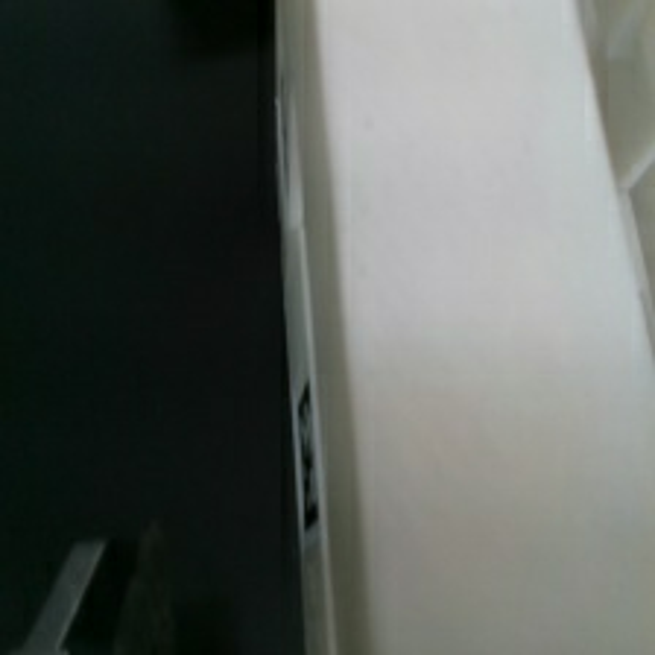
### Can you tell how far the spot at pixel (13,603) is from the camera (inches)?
The camera is 6.6in from the spot at pixel (13,603).

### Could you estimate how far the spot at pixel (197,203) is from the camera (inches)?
6.2in.

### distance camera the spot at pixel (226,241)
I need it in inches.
Maybe 6.3in.

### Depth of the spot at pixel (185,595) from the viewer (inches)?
Looks like 6.9in.

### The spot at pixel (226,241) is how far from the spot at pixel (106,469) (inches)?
My estimate is 2.5in.

